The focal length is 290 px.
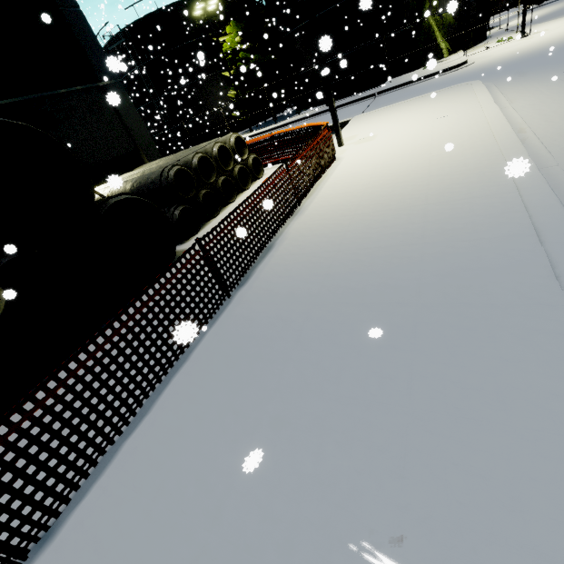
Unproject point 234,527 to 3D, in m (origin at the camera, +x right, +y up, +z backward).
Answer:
(-0.34, -1.77, -2.13)

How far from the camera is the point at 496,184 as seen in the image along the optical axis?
4.69 meters

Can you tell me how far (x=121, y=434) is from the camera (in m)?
3.21

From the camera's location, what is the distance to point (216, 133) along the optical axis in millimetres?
33454

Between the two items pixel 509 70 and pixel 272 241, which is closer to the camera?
pixel 272 241

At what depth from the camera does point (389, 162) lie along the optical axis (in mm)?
7344

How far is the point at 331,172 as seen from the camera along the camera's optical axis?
8.37 metres

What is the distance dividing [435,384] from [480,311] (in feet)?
3.24

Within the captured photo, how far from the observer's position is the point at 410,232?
439 cm

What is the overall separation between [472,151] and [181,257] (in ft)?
20.8

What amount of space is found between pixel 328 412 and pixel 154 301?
2343 mm

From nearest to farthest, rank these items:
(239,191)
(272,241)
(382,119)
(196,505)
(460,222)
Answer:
(196,505) → (460,222) → (272,241) → (239,191) → (382,119)

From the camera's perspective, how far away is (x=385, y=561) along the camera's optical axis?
8.0 inches

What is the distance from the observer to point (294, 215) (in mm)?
6624

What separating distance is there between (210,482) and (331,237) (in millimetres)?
3935

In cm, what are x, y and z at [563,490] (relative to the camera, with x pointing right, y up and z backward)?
(165, -122, -170)

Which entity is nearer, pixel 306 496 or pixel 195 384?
pixel 306 496

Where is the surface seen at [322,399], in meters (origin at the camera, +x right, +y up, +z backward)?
(0.38, -1.08, -2.70)

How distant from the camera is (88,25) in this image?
11.5 m

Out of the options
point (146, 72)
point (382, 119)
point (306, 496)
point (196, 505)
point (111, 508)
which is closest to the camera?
point (306, 496)

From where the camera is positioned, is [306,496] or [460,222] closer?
[306,496]

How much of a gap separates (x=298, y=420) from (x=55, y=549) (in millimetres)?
2252

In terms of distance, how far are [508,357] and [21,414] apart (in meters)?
4.10
